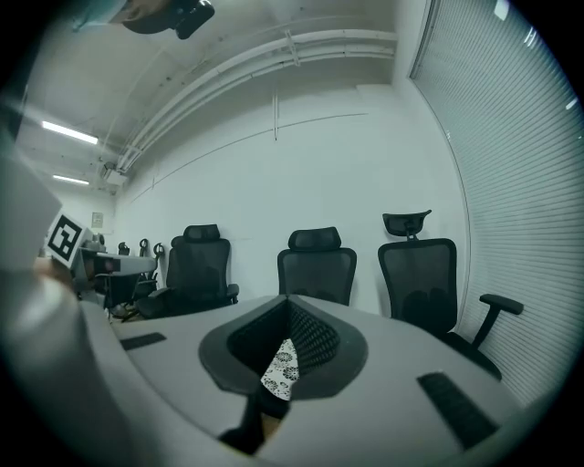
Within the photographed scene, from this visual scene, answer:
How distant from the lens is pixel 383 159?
89.9 cm

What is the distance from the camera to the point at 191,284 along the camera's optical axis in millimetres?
1023

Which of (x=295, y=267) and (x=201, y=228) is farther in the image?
(x=201, y=228)

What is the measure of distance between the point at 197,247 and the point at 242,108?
1683mm

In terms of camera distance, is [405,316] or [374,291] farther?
[374,291]

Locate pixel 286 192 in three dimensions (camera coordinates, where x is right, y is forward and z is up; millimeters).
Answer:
(-43, 1106, 313)

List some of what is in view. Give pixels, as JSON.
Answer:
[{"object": "cushion", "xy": [280, 368]}]

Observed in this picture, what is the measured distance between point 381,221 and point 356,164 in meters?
0.477

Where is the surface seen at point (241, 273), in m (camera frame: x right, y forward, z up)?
(-0.454, 1.187, -0.384)

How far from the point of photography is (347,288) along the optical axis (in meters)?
0.714

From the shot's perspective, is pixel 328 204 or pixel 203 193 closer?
pixel 328 204

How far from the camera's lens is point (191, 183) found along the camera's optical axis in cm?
143.2

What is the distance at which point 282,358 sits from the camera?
51.6 cm

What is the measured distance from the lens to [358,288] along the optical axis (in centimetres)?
92.9

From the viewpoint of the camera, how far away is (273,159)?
115.1cm

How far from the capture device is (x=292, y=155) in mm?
1105

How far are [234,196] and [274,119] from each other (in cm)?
89.5

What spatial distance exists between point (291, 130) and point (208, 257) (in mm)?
1387
